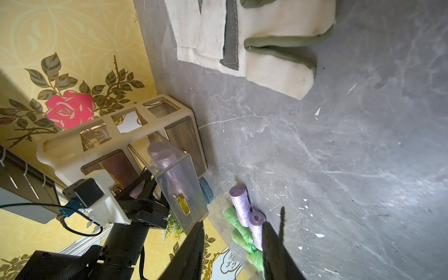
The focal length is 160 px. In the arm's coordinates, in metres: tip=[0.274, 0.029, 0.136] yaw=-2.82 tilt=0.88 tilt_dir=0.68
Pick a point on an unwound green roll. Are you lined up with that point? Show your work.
Unwound green roll: at (229, 212)
Going straight down, the gripper lands at: (328, 132)
Error right in the picture ~ -0.126 m
Error up in the picture ~ -0.337 m
Picture right, in the arm's axes = (cos(yaw), sin(yaw)) = (cos(-2.82), sin(-2.82)) = (-0.949, -0.316)
Picture up, in the arm's axes = (-sin(yaw), cos(yaw)) = (0.316, -0.949)
Move = error right * picture right + error up * picture up = -0.126 * (-0.949, -0.316) + (-0.337) * (0.316, -0.949) = (0.013, 0.360) m
New position = tip + move = (0.274, 0.029) + (0.013, 0.360) = (0.287, 0.389) m
Distance to move = sqrt(0.013**2 + 0.360**2) = 0.360 m
Lined up (within 0.02 m)? 0.360 >= 0.02, so no
